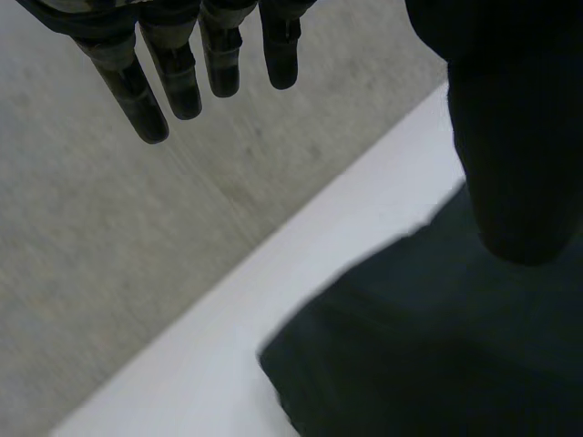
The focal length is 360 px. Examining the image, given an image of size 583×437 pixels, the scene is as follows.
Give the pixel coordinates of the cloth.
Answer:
(437, 345)

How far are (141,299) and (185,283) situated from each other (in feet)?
0.240

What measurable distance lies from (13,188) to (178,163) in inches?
9.16

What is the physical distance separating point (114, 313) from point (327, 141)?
0.496 m

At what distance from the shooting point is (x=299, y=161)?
0.698m

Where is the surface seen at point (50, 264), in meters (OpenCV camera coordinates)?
(-0.360, 0.064, 0.528)

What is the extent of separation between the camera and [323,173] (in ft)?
2.367

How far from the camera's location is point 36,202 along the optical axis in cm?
51.8

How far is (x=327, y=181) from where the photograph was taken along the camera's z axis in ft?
2.373

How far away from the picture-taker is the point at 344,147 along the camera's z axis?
741 mm

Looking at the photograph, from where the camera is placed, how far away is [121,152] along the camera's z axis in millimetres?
564

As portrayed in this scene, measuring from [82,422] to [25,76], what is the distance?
1.650 ft

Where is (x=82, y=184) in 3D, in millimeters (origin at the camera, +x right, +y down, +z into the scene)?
(-321, -57, 542)

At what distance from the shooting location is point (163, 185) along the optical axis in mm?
593

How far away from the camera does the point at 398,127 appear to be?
774 millimetres

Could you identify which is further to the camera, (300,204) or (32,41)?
(300,204)
